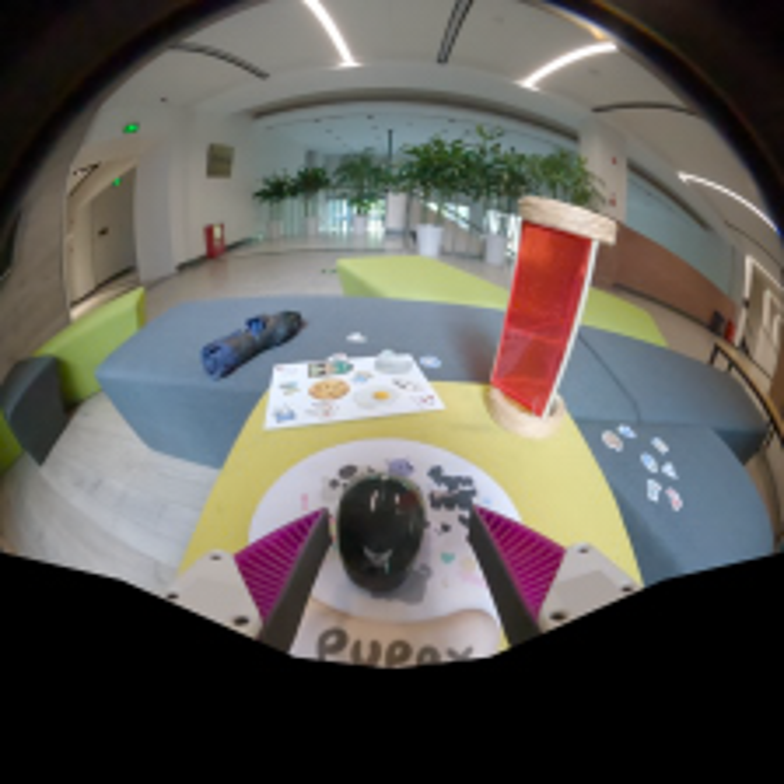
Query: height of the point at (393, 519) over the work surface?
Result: 4 cm.
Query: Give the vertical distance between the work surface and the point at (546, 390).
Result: 6 cm.
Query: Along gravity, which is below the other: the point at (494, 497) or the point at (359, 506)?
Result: The point at (494, 497).
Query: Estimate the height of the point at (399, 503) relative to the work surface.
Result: 5 cm.
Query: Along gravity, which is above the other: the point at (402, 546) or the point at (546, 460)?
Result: The point at (402, 546).
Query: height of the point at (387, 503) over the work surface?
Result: 5 cm.
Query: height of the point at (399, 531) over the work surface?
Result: 4 cm.
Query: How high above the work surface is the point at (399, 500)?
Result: 5 cm.
